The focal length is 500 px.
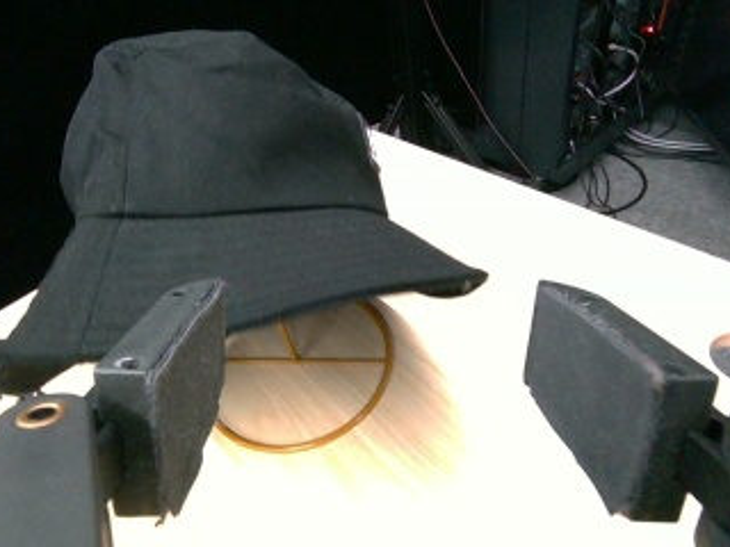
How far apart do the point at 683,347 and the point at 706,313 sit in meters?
0.038

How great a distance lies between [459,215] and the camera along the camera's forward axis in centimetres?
50.0

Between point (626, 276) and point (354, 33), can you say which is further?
point (354, 33)

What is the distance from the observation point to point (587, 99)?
1.445 m

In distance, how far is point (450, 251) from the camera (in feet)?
1.528

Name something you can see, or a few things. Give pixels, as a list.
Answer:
- gold wire stand [325,381]

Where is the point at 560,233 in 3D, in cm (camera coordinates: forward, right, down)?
(45.7, 17.3, -3.6)

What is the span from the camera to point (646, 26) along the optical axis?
1560 mm

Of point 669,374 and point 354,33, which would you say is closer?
point 669,374

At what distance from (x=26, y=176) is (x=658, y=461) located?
1.249 meters

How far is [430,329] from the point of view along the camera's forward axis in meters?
0.407

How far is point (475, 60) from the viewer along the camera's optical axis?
1418mm

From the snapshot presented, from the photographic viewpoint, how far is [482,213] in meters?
0.496

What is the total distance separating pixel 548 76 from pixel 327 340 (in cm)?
116.7

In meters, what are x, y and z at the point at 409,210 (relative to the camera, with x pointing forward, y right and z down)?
(0.519, 0.045, -0.065)

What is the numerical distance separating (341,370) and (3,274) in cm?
105.9

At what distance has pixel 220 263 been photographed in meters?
0.183

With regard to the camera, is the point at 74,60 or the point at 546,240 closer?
the point at 546,240
